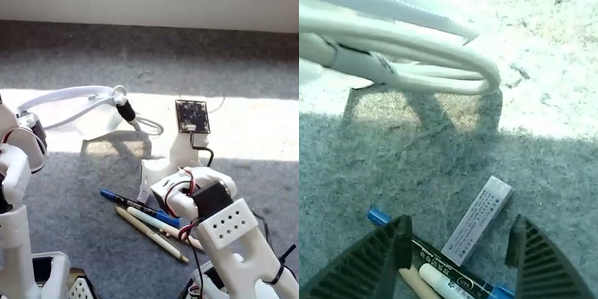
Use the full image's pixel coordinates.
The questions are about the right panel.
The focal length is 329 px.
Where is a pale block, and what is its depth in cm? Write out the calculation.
Position in the image: (477, 220)
Endpoints: (450, 260), (504, 182)
Apparent size = √((504 − 450)² + (260 − 182)²) = 95 px
Physical size ≈ 6.1 cm
Distance from the camera = focal length × physical size ÷ apparent size = 329 × 6.1 ÷ 95 = 21.1 cm
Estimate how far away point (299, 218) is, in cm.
26.5
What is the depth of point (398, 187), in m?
0.245
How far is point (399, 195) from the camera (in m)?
0.244
